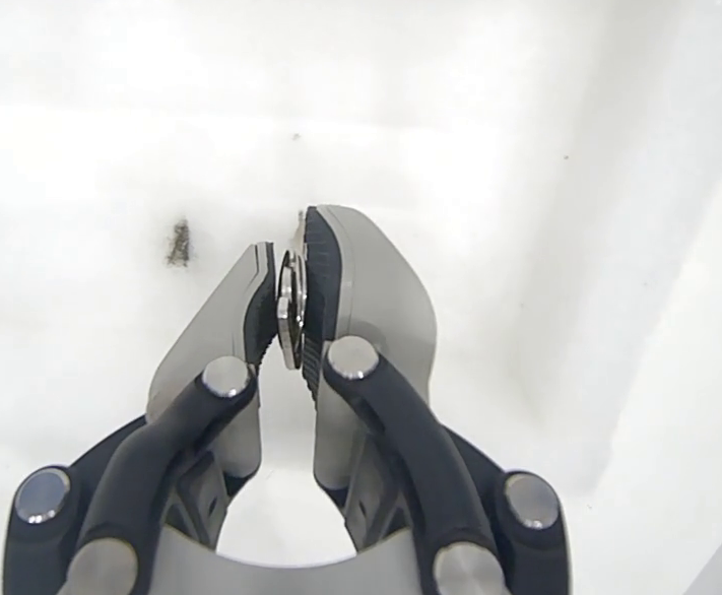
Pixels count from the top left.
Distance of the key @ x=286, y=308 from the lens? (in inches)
4.4 in
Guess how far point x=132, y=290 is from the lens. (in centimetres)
17.0 cm
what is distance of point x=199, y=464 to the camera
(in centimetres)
7.4 cm
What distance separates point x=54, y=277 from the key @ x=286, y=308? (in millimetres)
104 mm
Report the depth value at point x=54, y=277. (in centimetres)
16.1 cm
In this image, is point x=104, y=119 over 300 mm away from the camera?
no
